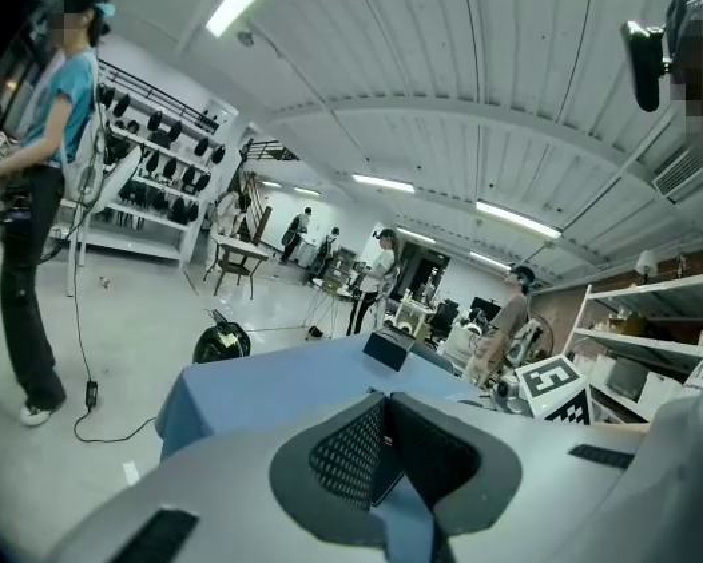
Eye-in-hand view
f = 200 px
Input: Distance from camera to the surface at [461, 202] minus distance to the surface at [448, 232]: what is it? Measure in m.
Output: -1.04
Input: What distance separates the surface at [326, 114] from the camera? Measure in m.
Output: 2.22
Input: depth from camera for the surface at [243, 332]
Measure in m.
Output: 1.18
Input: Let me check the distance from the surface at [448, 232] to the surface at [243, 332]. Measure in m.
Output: 4.40
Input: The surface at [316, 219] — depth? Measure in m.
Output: 4.81
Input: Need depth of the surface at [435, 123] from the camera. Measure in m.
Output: 1.85
